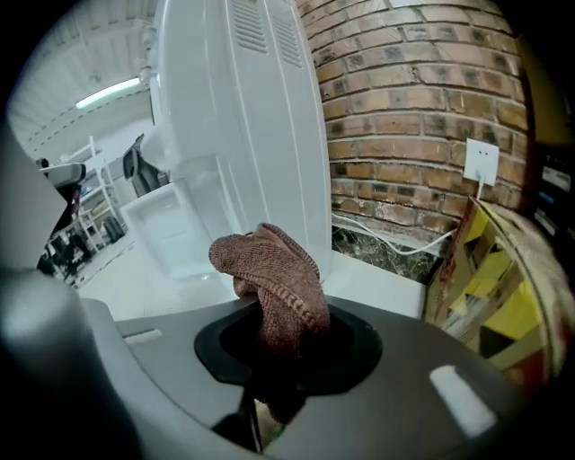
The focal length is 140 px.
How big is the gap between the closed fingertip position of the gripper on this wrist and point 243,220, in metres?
0.10

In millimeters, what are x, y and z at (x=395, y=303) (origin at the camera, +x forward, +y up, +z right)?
(300, -220, 306)

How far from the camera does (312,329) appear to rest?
0.227 ft

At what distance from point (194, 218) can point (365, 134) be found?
1.791 ft

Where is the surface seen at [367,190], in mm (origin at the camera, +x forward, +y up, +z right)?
(365, 111, 235)

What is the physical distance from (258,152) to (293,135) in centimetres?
7.4

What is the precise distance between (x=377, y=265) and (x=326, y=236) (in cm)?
25.3

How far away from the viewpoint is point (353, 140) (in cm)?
32.6

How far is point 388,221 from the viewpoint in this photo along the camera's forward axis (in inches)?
14.08

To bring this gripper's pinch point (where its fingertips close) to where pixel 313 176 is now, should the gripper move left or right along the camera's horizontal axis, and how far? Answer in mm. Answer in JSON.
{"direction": "right", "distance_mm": 52}

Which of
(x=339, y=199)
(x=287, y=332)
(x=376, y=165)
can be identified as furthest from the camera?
(x=339, y=199)

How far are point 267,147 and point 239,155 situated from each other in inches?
1.68

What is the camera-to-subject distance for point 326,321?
72mm

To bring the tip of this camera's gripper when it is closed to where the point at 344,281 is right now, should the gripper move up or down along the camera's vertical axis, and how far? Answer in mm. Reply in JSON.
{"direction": "down", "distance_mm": 129}

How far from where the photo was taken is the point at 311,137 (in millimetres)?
217

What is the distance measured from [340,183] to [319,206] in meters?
0.20

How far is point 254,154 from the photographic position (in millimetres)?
150

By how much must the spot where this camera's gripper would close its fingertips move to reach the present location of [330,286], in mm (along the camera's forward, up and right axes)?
(303, -140, 140)

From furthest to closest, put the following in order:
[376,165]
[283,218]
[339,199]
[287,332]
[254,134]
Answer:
[339,199] > [376,165] > [283,218] > [254,134] > [287,332]

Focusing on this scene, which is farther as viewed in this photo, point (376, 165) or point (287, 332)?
point (376, 165)

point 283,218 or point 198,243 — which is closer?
point 283,218

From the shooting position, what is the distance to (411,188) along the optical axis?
27.2 cm

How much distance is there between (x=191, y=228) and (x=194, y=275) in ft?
0.73

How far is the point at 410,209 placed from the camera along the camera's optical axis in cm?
29.7

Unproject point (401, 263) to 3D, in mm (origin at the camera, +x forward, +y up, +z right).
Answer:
(354, -118, 358)

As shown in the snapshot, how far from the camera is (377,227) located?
39.1 centimetres
